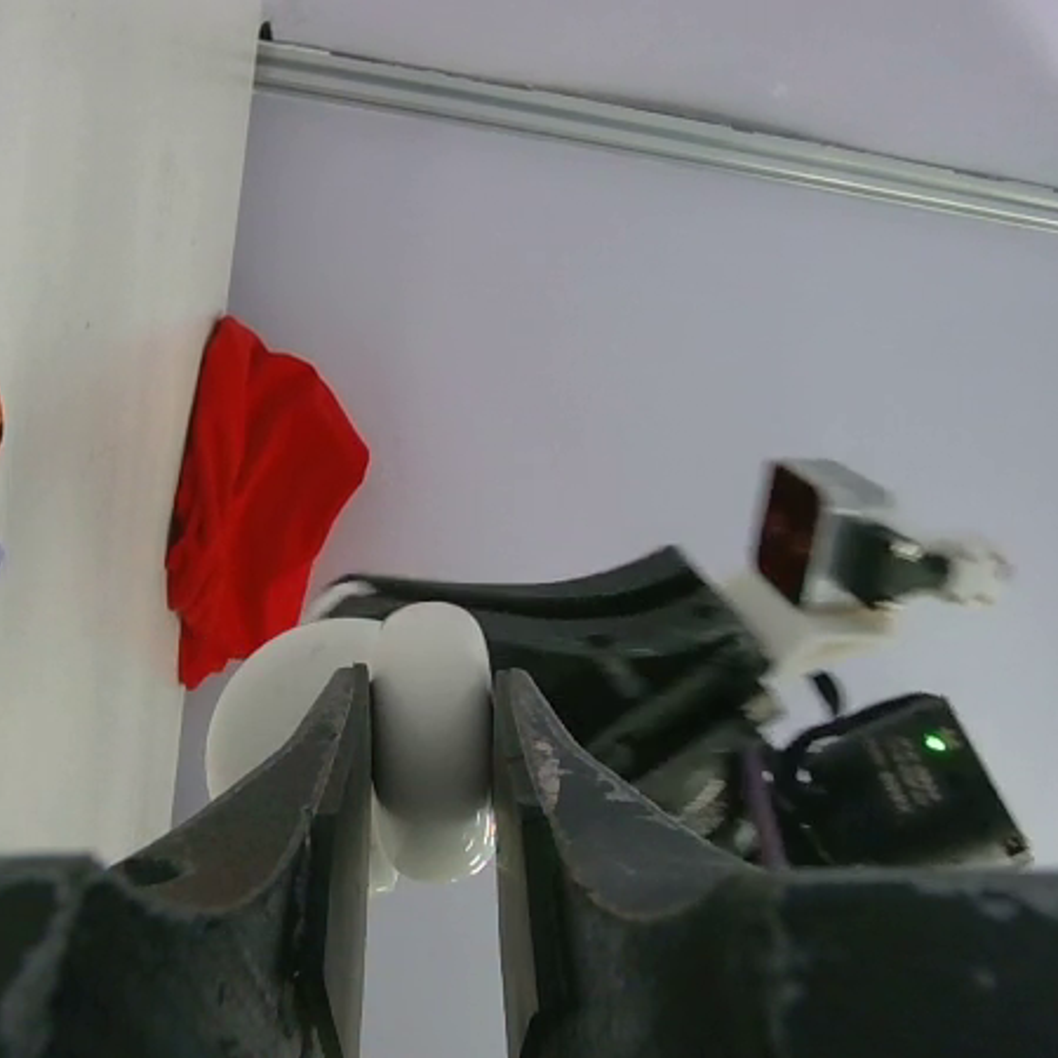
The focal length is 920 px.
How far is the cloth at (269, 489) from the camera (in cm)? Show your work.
True size: about 24.1 cm
Opposite edges: (237, 656), (295, 358)
Apparent size = sqrt((295 - 237)^2 + (656 - 358)^2) = 304 px
Distance = focal length * true size / apparent size = 920 * 24.1 / 304 = 72.9 cm
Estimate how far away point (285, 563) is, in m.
0.72
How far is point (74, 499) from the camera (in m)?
0.37
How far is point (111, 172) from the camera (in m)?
0.37
